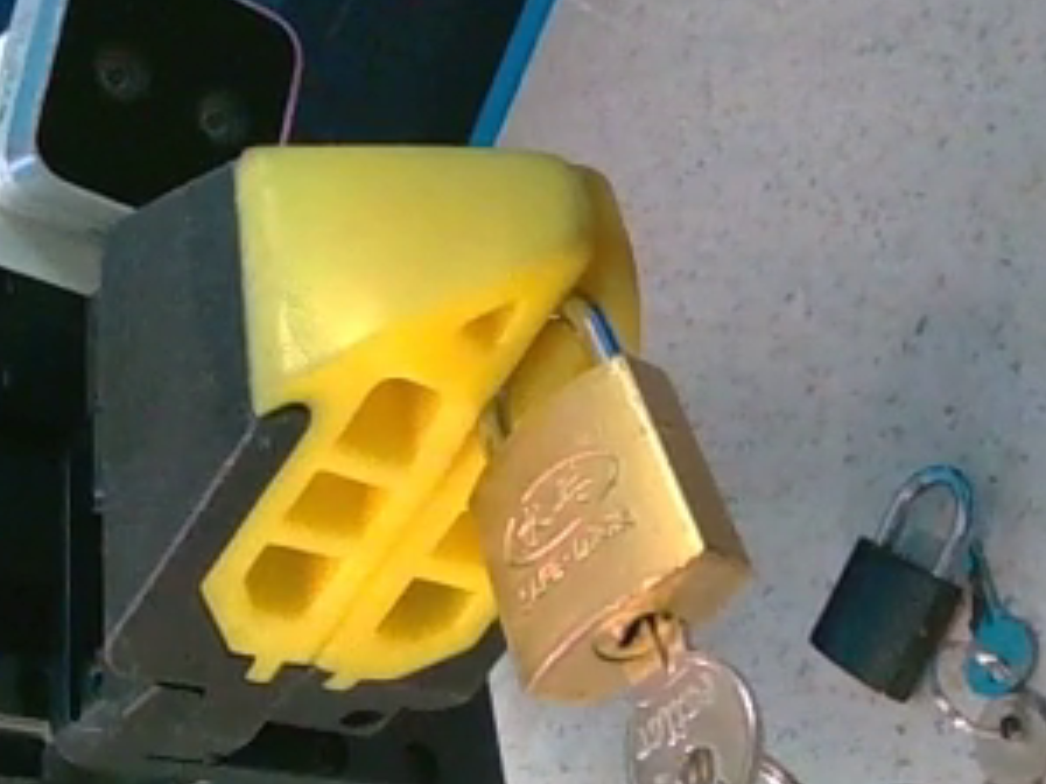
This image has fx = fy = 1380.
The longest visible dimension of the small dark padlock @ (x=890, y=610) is 0.051 metres.
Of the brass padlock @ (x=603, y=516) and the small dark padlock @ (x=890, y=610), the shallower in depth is the brass padlock.
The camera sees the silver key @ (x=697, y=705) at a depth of 0.116 metres.
